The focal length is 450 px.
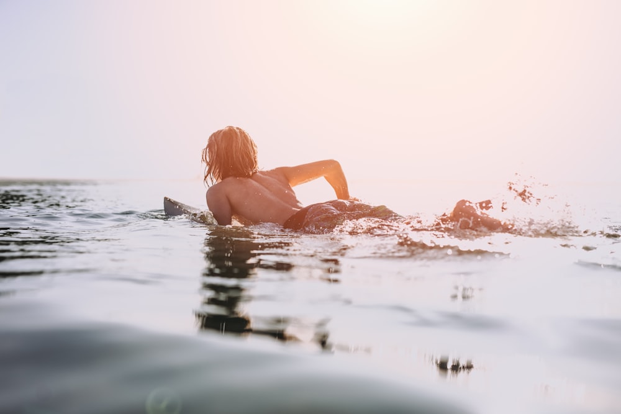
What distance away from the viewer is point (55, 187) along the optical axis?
19641 mm

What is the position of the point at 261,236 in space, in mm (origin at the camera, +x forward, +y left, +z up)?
(4328, 473, -279)

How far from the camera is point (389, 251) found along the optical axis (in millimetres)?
3402

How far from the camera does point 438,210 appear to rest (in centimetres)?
951

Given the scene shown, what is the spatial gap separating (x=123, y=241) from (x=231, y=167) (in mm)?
1668

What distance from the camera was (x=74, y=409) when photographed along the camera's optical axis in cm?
105

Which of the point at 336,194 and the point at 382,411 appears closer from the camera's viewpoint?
the point at 382,411

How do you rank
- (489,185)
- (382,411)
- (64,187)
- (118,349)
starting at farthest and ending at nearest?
(489,185), (64,187), (118,349), (382,411)

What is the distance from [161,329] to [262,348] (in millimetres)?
414

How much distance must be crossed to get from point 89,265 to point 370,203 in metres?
3.02

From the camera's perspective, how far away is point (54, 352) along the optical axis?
4.54ft

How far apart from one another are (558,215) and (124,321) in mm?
4688

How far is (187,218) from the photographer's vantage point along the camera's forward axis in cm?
609

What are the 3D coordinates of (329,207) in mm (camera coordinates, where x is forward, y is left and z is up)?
(4691, -197, -6)

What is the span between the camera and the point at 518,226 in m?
4.50

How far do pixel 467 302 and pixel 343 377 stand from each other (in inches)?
41.5

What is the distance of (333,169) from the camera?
19.3 ft

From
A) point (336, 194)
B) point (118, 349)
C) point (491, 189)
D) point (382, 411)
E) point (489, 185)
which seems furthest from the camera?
point (489, 185)

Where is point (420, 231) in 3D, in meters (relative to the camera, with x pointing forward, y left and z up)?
(4.24, -1.03, -0.23)

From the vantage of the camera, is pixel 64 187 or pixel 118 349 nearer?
pixel 118 349

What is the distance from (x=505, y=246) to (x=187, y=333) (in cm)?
290

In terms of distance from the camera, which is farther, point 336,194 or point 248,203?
point 336,194

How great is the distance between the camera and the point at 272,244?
3807 millimetres
